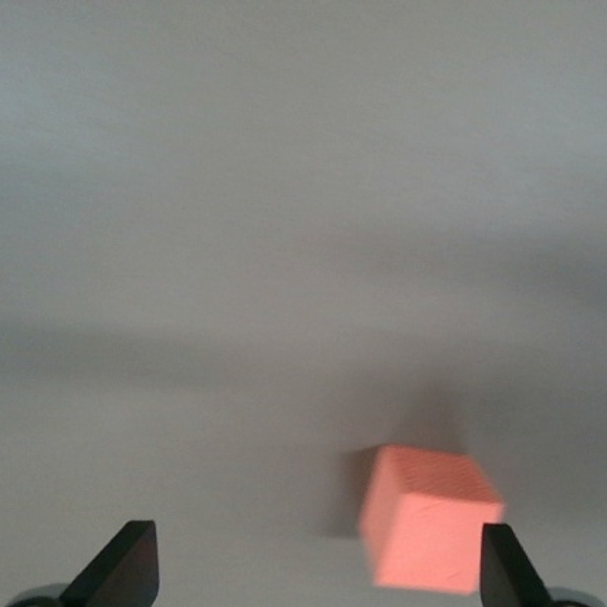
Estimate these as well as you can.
Compared with the jaws, the orange block at pixel (429, 519) is off to the right.
Looking down the gripper's axis, the fingertips are behind the orange block at pixel (429, 519) by 13.6 cm.
